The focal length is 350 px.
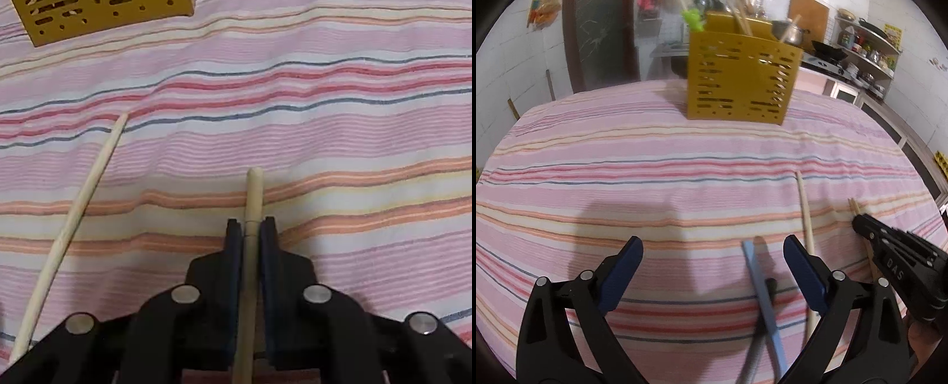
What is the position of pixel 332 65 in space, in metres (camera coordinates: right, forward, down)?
(0.052, 0.173, -0.067)

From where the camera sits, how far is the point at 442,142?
0.138 meters

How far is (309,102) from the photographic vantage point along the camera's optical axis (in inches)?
6.33

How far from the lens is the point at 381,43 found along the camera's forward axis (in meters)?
0.179

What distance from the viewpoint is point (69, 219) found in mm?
145

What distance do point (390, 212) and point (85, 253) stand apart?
0.411ft

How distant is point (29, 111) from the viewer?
19.2cm

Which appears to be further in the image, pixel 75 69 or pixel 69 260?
pixel 75 69

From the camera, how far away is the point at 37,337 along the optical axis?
0.115m

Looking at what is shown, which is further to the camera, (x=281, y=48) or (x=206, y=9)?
(x=206, y=9)

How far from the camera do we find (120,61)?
0.669 feet

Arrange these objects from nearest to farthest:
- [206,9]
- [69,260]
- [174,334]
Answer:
[174,334]
[69,260]
[206,9]

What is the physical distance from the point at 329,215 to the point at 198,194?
0.176ft

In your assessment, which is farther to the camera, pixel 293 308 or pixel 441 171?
pixel 441 171

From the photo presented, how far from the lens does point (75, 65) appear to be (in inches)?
8.33

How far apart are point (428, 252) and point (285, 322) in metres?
0.072

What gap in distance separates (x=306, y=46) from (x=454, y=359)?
0.576 feet

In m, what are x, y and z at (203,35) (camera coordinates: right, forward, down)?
(-0.022, 0.205, -0.100)

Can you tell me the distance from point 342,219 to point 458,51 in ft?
0.461

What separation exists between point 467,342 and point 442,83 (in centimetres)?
13.3

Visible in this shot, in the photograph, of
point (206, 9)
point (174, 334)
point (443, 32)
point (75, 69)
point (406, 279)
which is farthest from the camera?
point (206, 9)

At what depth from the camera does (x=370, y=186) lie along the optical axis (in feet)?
0.437

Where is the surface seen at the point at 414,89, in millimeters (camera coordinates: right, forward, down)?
(93, 157, -51)
